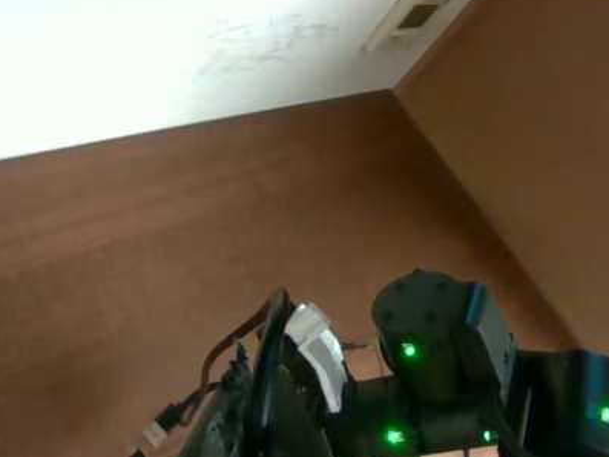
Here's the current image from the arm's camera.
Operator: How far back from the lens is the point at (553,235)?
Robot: 969 mm
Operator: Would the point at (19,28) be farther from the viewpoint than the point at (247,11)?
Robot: No
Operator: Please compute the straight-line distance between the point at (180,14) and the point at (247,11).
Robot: 98 mm
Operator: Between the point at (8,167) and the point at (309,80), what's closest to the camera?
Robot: The point at (8,167)
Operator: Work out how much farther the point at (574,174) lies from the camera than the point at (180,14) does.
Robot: 359 mm
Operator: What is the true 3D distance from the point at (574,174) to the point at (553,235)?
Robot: 124 mm
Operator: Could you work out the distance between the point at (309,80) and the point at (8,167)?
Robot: 506 mm
